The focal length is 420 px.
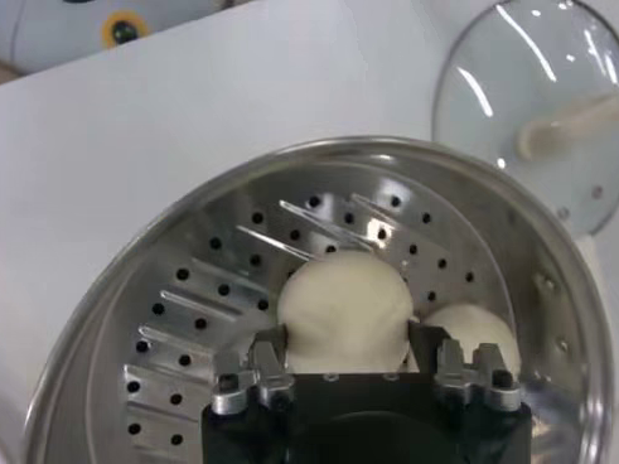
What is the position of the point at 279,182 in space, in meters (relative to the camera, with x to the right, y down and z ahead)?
(-0.017, -0.029, 0.242)

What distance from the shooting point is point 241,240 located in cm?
24.2

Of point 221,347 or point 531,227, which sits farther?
point 221,347

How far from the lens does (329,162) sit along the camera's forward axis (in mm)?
247

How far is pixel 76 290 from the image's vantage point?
1.181 feet

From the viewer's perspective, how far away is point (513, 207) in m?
0.212

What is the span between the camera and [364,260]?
236 mm

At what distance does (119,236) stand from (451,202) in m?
0.275

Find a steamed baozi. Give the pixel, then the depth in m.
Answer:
[342,310], 0.226 m

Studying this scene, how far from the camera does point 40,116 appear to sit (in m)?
0.346

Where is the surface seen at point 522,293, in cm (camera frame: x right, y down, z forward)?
(14.4, 4.1, 27.2)

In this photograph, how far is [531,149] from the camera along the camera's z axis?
1.466ft

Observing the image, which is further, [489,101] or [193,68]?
[489,101]

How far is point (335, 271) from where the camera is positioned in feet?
0.761

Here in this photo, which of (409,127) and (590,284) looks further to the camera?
(409,127)

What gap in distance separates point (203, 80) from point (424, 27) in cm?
22.8

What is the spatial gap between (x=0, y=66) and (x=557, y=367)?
103.3 centimetres

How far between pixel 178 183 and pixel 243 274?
0.542 ft
